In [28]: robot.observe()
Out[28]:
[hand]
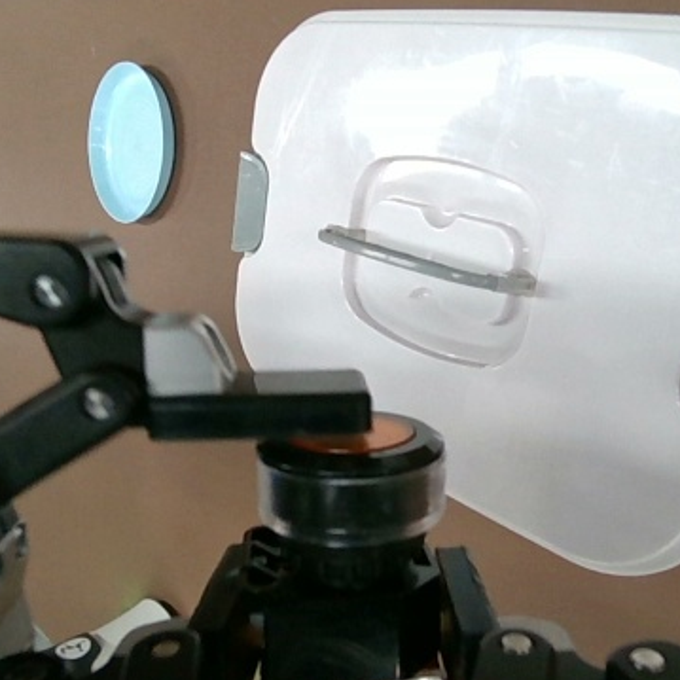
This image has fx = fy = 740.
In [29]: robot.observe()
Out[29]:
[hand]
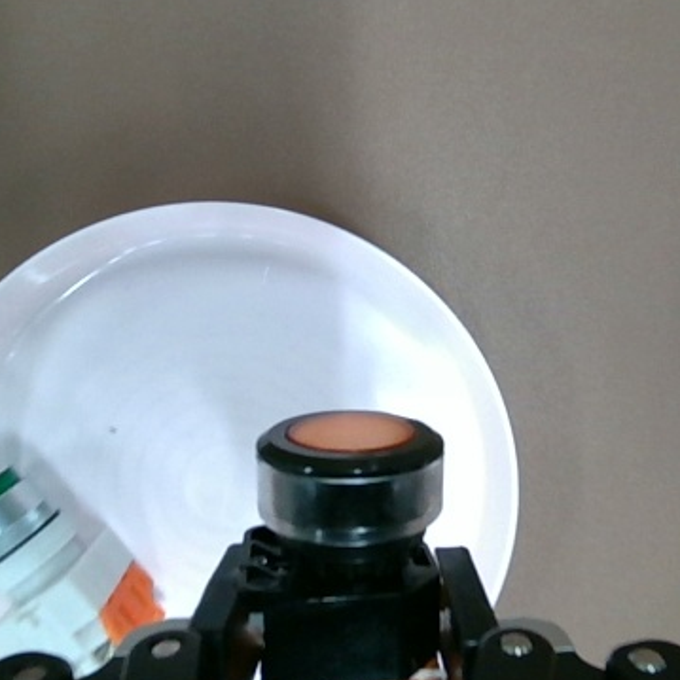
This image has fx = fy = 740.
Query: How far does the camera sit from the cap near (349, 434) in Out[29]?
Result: Approximately 14.3 centimeters.
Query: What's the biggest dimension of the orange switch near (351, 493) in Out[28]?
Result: Roughly 3.5 centimeters.
